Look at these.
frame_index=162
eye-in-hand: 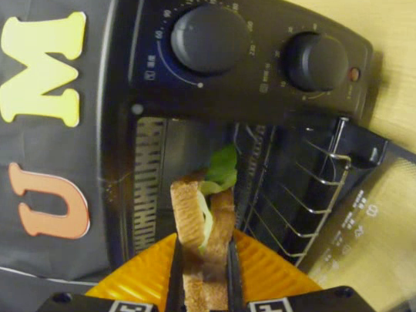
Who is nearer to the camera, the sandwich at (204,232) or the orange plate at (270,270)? orange plate
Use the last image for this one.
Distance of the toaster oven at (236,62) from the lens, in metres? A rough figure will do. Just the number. 0.11
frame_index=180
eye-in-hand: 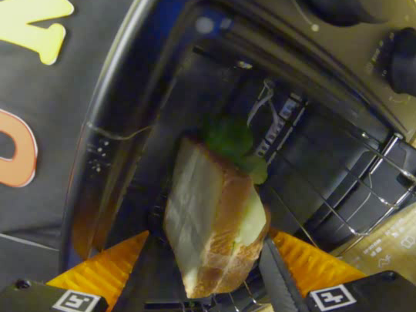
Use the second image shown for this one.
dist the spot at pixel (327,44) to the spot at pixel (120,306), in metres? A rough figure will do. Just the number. 0.13
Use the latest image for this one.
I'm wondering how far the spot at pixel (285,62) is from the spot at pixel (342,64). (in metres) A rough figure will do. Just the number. 0.03
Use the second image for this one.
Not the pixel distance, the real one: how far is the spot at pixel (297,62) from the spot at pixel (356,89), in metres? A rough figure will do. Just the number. 0.04
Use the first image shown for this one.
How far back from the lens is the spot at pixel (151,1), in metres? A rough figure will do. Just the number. 0.09
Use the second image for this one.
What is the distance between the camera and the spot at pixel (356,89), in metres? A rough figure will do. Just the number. 0.09
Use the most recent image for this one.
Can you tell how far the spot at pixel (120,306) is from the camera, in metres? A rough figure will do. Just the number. 0.07
